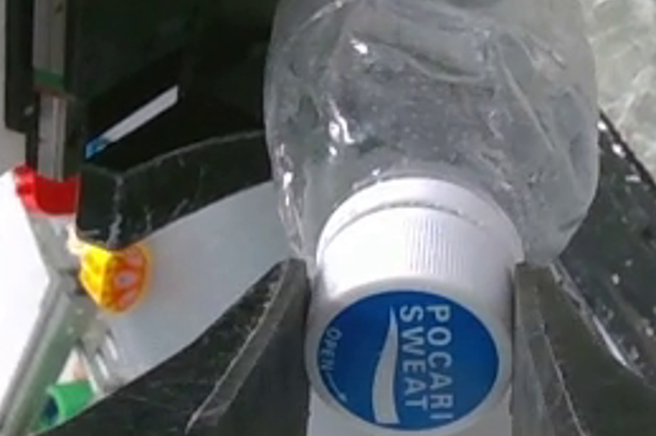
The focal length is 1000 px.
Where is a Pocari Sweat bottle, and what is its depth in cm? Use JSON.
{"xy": [434, 110], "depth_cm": 18.4}
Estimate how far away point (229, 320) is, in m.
0.113
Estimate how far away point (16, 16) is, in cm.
19.2
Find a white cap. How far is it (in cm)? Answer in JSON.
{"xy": [411, 325], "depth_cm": 13.9}
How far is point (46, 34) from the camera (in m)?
0.194
